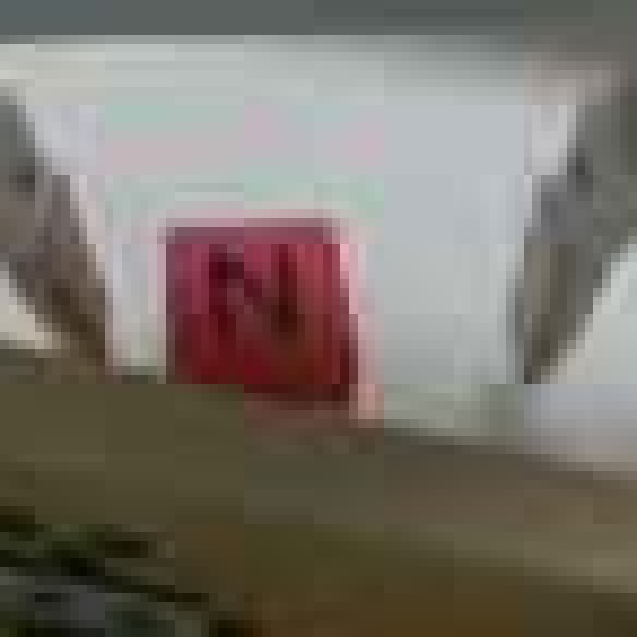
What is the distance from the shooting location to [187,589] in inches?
5.51

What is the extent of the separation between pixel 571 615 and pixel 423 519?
0.024 m

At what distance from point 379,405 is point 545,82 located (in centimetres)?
12.1

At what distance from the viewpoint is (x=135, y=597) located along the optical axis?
0.148 meters

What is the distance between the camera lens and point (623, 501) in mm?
114

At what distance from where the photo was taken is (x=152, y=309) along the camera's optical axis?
21.0cm

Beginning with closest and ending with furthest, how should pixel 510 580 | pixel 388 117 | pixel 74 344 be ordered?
pixel 510 580
pixel 74 344
pixel 388 117

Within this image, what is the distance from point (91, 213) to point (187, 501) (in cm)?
12.7

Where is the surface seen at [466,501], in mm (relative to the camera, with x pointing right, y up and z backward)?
(18, -23, -113)

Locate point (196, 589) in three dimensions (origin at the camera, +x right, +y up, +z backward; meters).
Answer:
(-0.018, -0.041, -0.139)

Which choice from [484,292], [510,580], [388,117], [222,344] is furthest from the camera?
[388,117]

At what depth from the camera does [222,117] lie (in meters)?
0.248

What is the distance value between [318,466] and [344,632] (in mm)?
40

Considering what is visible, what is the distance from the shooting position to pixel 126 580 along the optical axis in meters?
0.142

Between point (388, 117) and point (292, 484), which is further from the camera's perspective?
point (388, 117)

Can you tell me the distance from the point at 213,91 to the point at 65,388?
0.152 m

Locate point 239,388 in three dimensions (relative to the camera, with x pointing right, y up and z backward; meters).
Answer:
(-0.014, -0.012, -0.163)

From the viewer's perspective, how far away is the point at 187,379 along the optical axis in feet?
0.532

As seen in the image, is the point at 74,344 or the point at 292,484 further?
the point at 74,344

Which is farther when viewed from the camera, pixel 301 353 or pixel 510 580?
pixel 301 353

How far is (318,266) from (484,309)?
0.187ft

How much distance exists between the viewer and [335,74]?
26.1cm

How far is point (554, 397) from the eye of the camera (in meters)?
0.202
